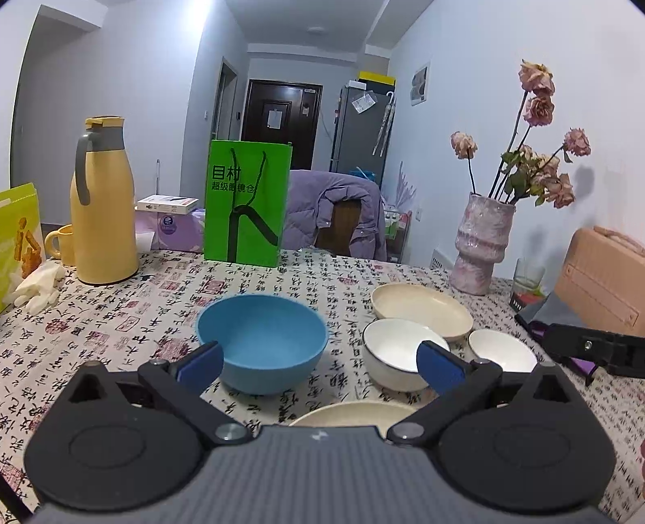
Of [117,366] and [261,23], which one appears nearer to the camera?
[117,366]

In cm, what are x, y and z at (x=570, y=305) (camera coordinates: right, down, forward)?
(59.7, 10.0, 54.1)

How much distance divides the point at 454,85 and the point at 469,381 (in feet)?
6.692

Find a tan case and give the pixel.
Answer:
(606, 279)

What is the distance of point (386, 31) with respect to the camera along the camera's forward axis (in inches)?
105.97

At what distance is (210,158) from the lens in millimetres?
613

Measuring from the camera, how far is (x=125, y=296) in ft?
1.527

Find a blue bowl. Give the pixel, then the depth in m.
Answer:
(261, 342), 0.395 m

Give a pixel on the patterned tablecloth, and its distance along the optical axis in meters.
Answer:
[119, 315], 0.409 meters

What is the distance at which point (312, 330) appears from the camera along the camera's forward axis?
0.373 m

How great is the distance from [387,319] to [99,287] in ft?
1.734

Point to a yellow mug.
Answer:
(59, 244)

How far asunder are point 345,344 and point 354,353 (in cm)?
2.3

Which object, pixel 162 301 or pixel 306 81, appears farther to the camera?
pixel 306 81

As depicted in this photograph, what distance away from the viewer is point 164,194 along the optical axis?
2694 millimetres

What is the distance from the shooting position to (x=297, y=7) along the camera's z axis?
262.0 centimetres

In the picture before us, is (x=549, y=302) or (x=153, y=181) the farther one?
(x=153, y=181)

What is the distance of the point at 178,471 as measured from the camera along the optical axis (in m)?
0.042

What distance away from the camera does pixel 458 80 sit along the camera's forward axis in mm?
1500

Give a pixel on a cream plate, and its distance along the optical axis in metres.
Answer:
[422,309], 0.594 metres

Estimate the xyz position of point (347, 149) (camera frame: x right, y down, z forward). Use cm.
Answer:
(27.5, -122.0, 312.8)

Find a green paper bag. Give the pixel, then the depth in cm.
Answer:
(245, 202), 64.7 cm

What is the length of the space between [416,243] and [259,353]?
1856 millimetres
